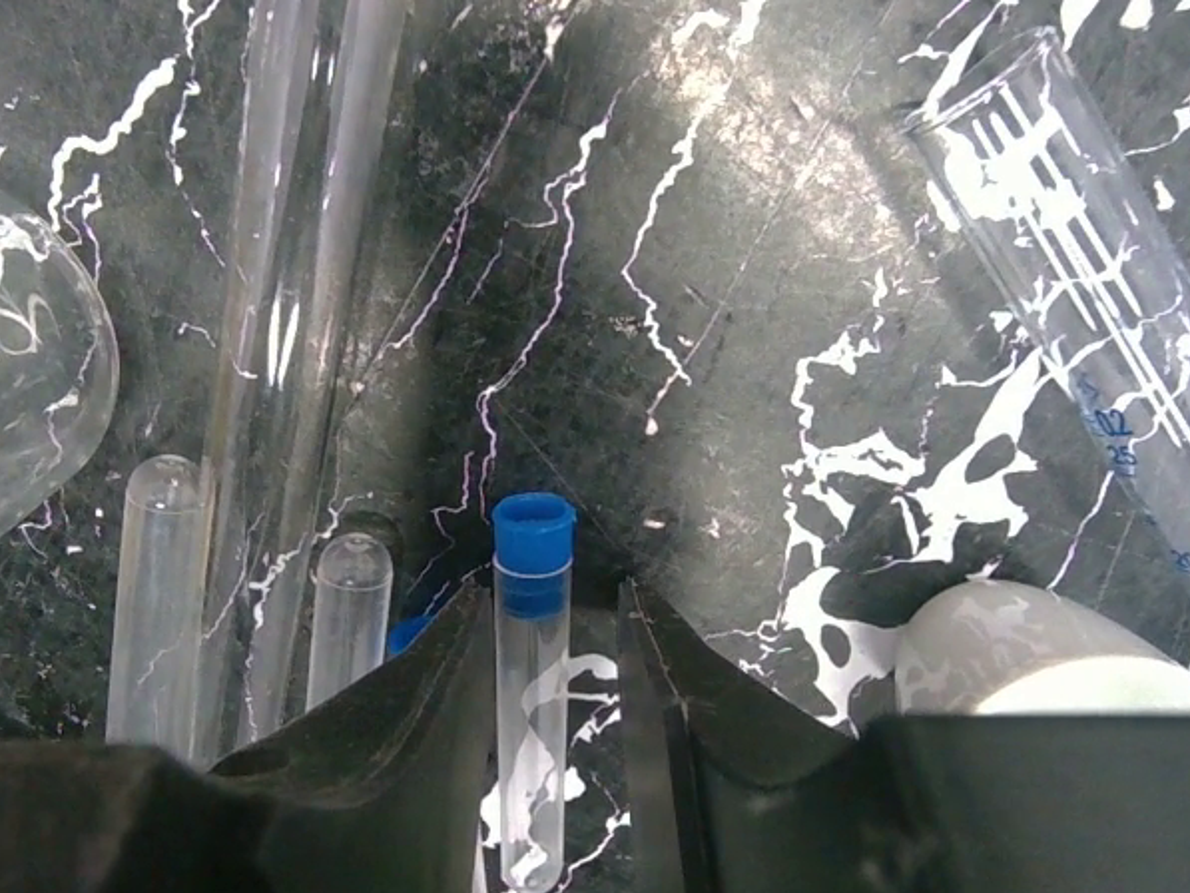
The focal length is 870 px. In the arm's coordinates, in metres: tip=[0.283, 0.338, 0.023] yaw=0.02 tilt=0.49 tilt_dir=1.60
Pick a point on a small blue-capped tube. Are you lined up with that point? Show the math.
Small blue-capped tube: pixel (533, 517)
Spot straight below the gripper: (521, 589)
Gap right in the image: about 0.002 m
Gap up in the image: about 0.014 m
Image right, in the arm's axes = (cos(yaw), sin(yaw)) = (cos(0.02), sin(0.02)) = (1.000, 0.020)
Image up, in the arm's axes = (-sin(yaw), cos(yaw)) = (-0.020, 1.000)
Move = gap right * image right + gap up * image up = 0.002 * (1.000, 0.020) + 0.014 * (-0.020, 1.000) = (0.002, 0.014) m
New position = tip + move = (0.283, 0.338) + (0.002, 0.014) = (0.285, 0.352) m
Length of the move = sqrt(0.002^2 + 0.014^2) = 0.014 m
Lined up (within 0.02 m)? 0.014 < 0.02, so yes
